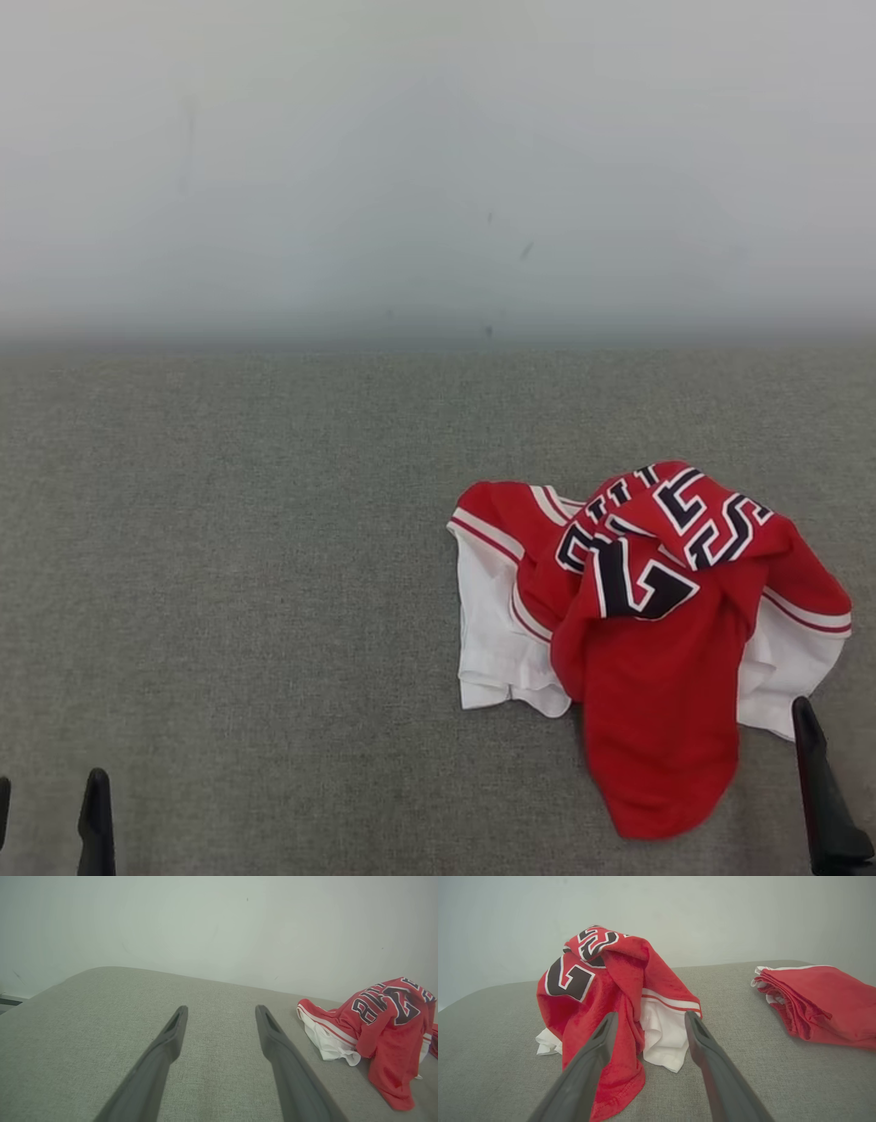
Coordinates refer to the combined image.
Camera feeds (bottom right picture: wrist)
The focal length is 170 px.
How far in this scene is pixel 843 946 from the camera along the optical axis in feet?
1.646

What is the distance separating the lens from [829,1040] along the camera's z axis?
0.611 ft

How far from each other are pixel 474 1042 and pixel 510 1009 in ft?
0.304

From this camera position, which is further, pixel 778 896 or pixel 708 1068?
pixel 778 896

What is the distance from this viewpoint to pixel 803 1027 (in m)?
0.196

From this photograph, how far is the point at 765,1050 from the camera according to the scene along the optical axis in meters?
0.204

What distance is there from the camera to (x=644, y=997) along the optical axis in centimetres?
19.7

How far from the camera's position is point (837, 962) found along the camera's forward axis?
1.737ft

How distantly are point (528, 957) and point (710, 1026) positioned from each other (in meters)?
0.737

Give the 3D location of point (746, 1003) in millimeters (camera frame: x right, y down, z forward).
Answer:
(148, -14, 276)

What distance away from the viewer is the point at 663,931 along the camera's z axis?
0.542 m

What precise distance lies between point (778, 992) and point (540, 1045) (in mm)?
369

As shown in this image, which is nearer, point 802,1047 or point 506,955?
point 802,1047

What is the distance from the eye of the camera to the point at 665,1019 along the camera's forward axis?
0.199 m

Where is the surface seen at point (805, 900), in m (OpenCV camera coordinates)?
(0.423, -0.318, 0.454)

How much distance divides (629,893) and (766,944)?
1.499 ft

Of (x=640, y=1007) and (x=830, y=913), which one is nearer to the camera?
(x=640, y=1007)
